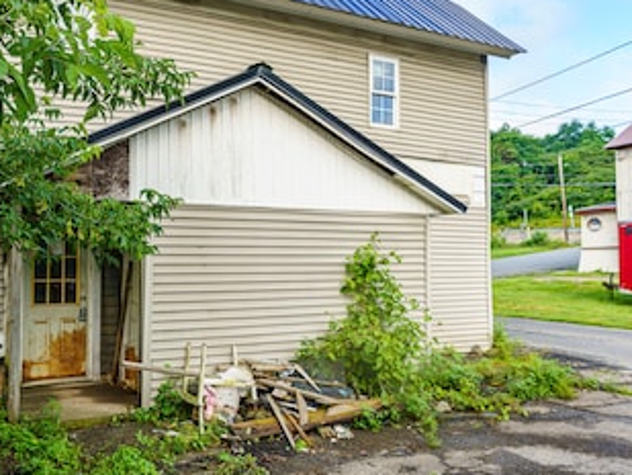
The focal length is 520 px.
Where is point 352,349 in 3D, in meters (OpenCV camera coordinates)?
(0.42, 1.52, 7.40)

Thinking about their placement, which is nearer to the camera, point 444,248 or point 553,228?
point 444,248

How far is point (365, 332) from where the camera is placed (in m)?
7.38

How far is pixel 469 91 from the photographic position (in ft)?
35.5

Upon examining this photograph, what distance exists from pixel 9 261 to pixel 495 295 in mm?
17973

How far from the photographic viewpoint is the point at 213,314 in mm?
6974

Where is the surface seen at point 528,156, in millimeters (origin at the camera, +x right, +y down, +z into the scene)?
(19407, -7730, 55578)

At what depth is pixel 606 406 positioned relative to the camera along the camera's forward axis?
7724mm

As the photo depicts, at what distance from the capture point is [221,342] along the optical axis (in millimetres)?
7020

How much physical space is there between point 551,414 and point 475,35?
6699 millimetres

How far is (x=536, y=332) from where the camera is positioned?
13.4 meters

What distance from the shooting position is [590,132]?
200 feet

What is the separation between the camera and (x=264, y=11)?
848 cm

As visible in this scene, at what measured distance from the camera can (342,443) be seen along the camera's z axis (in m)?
5.85

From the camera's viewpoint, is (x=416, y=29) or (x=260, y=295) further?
(x=416, y=29)

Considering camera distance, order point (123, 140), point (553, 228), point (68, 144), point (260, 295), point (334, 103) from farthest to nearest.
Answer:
point (553, 228) > point (334, 103) > point (260, 295) > point (123, 140) > point (68, 144)

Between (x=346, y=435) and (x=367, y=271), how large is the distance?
278 centimetres

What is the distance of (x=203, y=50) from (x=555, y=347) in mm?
8845

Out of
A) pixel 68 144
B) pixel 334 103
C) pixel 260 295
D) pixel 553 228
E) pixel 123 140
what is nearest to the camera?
pixel 68 144

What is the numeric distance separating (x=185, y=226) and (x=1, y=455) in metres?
3.54

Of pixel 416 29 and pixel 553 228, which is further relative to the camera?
pixel 553 228

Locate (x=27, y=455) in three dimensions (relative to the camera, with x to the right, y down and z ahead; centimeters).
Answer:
(-257, 195, 421)

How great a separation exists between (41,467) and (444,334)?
24.5ft
